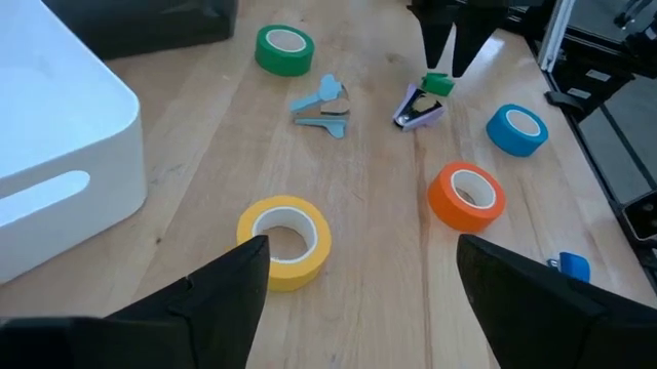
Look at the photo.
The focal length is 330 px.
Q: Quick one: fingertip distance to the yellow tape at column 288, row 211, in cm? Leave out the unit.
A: 12.8
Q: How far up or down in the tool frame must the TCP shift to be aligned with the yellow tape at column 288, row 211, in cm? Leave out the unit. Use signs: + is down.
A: 3.9
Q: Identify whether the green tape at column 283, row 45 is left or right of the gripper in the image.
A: left
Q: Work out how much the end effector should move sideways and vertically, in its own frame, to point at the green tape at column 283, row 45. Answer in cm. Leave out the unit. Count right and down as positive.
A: (-6.2, -7.8)
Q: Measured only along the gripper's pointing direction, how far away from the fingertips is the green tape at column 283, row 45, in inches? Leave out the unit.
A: 11.3
